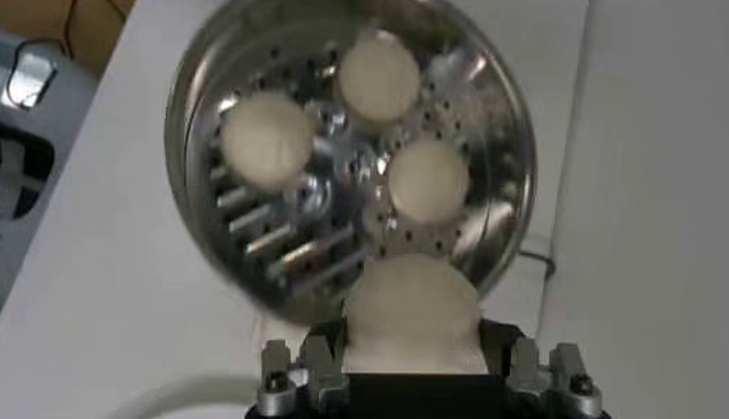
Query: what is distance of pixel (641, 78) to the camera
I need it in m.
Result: Pixel (641, 78) lies at roughly 0.572 meters from the camera.
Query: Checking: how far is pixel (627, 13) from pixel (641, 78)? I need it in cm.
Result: Measured point to point, pixel (627, 13) and pixel (641, 78) are 13.4 centimeters apart.
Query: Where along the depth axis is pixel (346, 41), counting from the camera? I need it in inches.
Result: The estimated depth of pixel (346, 41) from the camera is 17.4 inches.
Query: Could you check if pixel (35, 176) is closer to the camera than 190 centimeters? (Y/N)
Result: Y
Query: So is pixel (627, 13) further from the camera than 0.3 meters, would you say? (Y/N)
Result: Y
